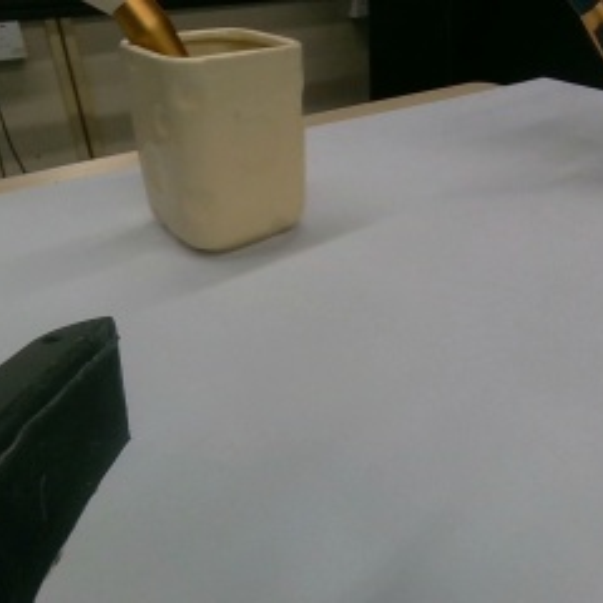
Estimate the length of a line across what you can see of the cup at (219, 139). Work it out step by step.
True size ~ 9.3 cm
Endpoints: (140, 150), (302, 128)
Size in pixels = sqrt((302 - 140)**2 + (150 - 128)**2) = 163 px
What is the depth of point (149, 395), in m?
0.22
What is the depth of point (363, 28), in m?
1.80
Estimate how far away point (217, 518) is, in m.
0.18
